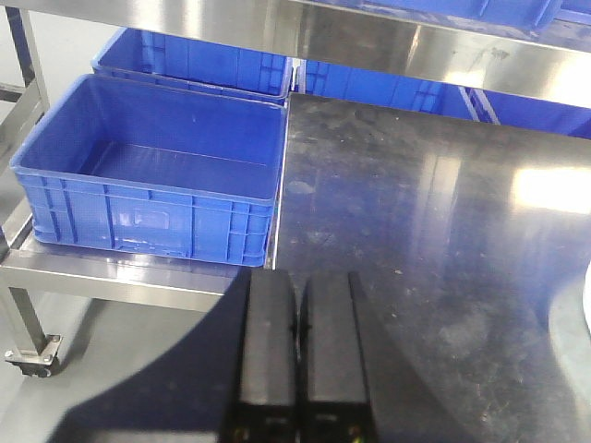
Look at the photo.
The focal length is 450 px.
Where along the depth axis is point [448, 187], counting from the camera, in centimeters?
43.7
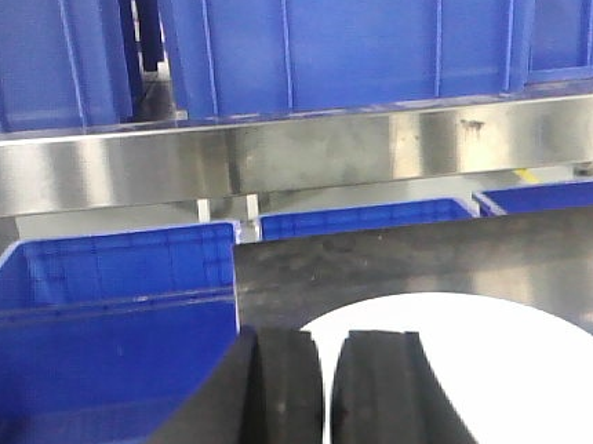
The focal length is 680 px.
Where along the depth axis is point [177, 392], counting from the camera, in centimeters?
106.8
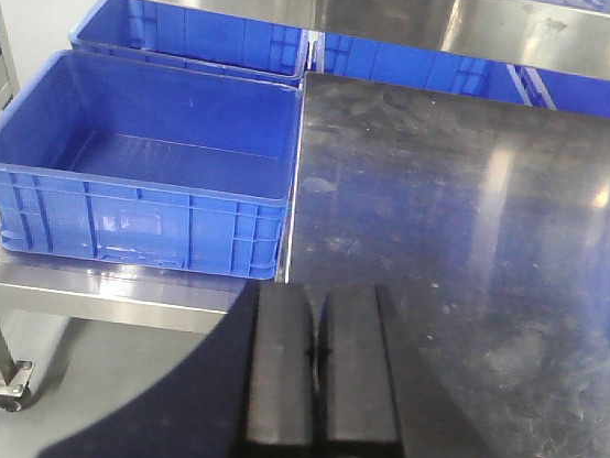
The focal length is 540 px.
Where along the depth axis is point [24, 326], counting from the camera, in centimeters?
116.7
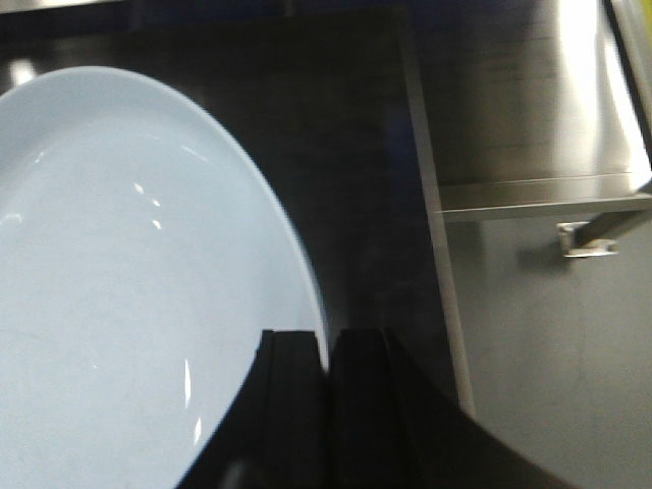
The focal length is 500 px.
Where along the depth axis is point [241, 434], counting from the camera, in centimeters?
7.7
